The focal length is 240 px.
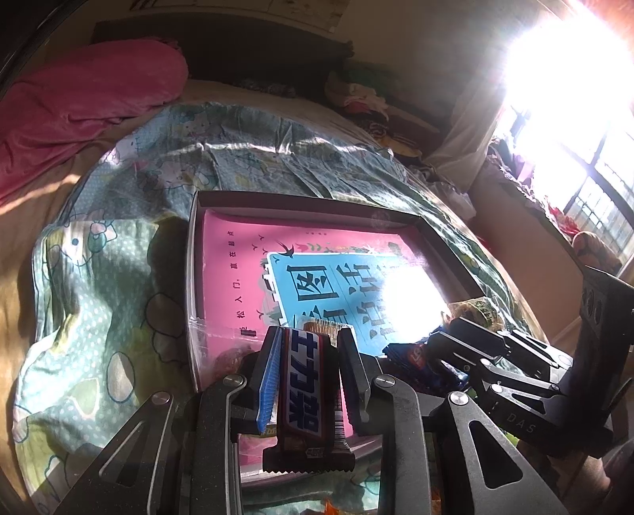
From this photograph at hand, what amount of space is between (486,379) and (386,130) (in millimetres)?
1673

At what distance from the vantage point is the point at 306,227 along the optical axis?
0.261 meters

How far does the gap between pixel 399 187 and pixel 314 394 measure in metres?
0.560

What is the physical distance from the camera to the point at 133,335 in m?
0.122

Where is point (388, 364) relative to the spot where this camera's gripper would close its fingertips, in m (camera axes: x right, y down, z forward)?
(0.057, 0.034, 0.037)

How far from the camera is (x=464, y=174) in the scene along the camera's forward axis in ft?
4.698

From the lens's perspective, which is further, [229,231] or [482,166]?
[482,166]

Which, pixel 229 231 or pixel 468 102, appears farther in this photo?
pixel 468 102

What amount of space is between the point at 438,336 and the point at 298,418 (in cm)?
12.0

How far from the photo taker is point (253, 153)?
36.5cm

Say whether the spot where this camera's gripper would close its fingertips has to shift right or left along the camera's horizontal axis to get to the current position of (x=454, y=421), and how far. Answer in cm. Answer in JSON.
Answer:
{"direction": "right", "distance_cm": 4.4}

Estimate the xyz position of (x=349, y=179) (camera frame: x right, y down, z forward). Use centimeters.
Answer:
(7.4, -18.0, 45.2)

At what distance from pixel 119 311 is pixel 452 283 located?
13.77 inches

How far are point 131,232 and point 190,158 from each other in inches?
7.24

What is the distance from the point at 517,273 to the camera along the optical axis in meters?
1.193

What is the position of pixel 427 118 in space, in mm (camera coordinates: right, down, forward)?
(880, -1164, 1443)

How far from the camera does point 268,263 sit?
0.681ft

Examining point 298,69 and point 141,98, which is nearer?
point 141,98

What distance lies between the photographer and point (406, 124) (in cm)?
143.7

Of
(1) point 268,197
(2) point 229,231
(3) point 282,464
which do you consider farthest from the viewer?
(1) point 268,197

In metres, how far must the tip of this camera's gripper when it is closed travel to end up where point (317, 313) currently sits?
0.057

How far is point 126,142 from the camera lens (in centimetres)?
25.4

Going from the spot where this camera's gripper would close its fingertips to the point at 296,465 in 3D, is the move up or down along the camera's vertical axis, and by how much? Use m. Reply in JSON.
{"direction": "down", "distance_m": 0.035}

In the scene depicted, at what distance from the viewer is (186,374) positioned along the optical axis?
0.396 ft

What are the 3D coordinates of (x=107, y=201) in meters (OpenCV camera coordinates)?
(-0.220, -0.075, 0.187)

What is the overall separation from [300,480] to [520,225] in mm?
1816

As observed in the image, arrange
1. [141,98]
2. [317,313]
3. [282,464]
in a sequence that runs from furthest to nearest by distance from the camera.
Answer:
[141,98]
[317,313]
[282,464]
